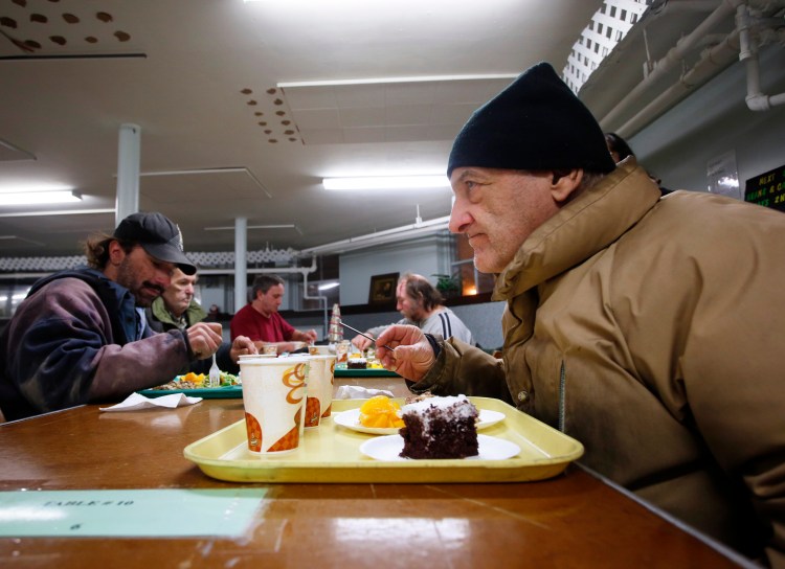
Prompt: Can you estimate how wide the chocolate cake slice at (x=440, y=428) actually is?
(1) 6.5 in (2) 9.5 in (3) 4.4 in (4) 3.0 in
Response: 4

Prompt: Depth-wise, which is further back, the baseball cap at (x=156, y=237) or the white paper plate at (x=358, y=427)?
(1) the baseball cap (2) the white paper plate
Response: 1

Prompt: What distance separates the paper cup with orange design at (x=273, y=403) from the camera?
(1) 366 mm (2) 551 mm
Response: 2

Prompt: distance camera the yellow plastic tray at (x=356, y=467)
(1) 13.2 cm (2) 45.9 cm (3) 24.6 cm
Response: 2

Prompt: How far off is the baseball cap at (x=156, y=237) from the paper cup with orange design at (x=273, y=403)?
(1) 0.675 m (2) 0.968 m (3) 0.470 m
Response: 2

